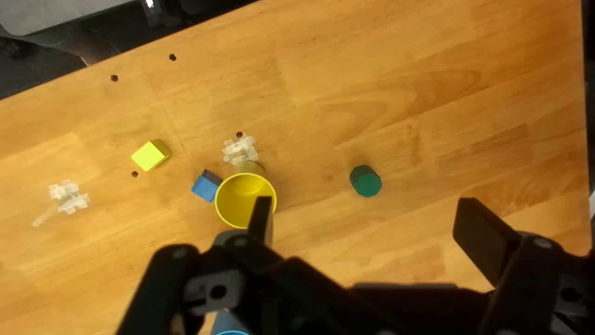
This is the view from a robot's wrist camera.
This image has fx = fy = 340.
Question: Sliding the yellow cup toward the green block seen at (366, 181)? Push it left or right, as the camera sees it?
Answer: Right

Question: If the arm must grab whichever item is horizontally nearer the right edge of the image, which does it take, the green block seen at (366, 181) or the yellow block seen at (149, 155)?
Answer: The green block

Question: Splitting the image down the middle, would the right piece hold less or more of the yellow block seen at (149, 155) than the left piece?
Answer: Less

